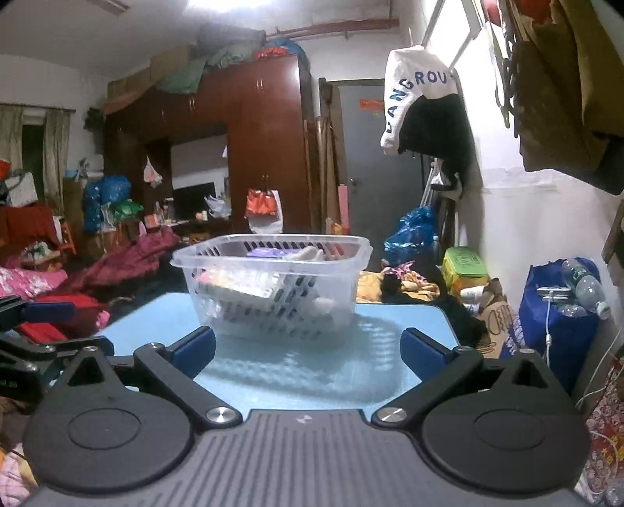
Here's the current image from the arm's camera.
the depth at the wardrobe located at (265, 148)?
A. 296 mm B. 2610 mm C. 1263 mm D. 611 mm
B
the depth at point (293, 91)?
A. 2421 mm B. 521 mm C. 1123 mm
A
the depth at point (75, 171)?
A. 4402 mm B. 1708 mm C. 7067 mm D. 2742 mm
D
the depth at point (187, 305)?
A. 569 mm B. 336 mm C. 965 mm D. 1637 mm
A
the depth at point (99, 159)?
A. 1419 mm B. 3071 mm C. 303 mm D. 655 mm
B
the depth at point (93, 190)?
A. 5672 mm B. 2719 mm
B
